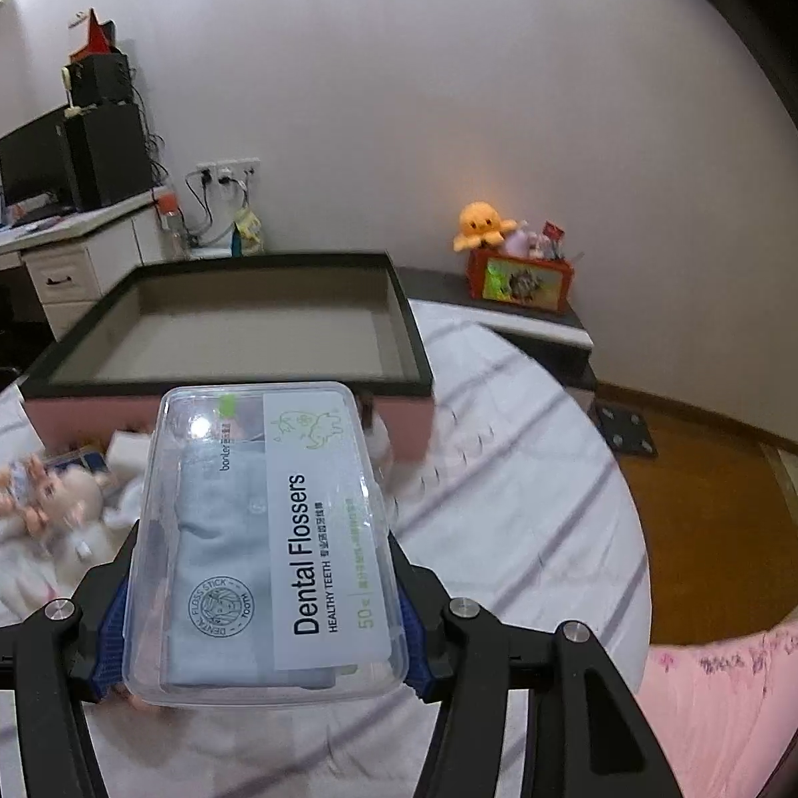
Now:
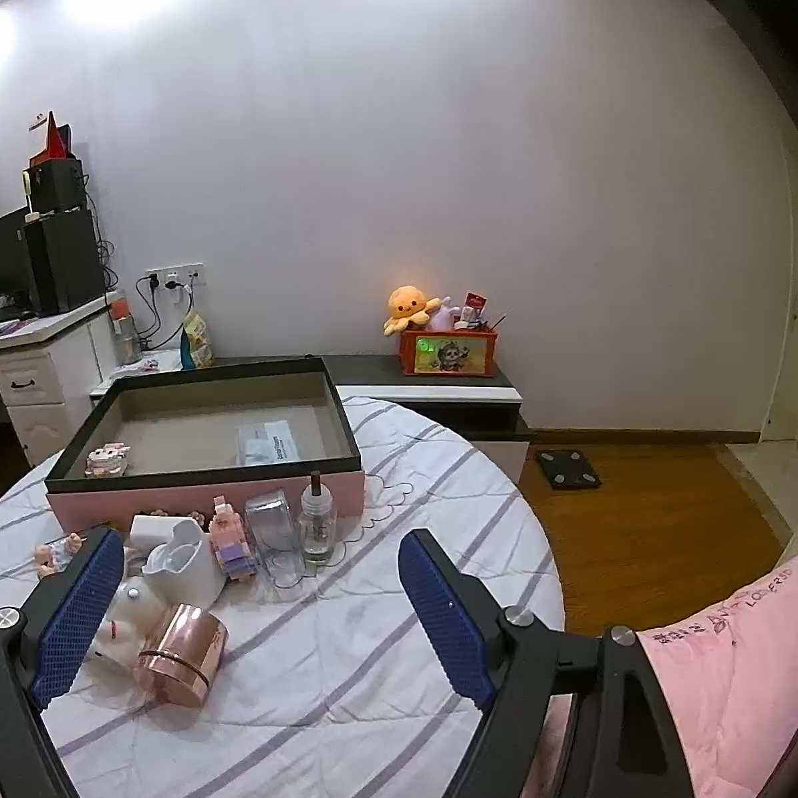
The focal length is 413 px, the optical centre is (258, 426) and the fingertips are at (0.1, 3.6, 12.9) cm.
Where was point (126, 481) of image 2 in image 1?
[119, 388]
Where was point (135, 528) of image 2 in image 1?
[114, 449]
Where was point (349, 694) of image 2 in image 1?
[364, 738]
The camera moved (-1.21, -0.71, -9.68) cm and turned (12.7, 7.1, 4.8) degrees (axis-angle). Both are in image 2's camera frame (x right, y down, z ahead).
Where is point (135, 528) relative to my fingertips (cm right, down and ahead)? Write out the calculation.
Match in image 1: (114, 449)
Lens distortion: small
With the camera's turn undone = (114, 449) rotated by (-12.7, -7.1, -4.8) degrees = (53, 563)
Shift in x = 53 - 135 = -82 px
Pixels from centre = 53 - 258 = -205 px
Depth = (focal length · move right - pixels from centre · move ahead) / shift = (413 · (-1.21) - (-205) · (-9.68)) / (-82) = (-499.73 - 1984.4) / (-82) = -2484.13 / (-82) = 30.3 cm
Right of the camera ≈ -9.5 cm
Down from the camera ≈ 7.8 cm
Offset = (right, down, depth) - fingertips = (-9.5, 7.8, 30.3) - (0.1, 3.6, 12.9) = (-9.6, 4.2, 17.4) cm
Is that point where the fingertips would close? no
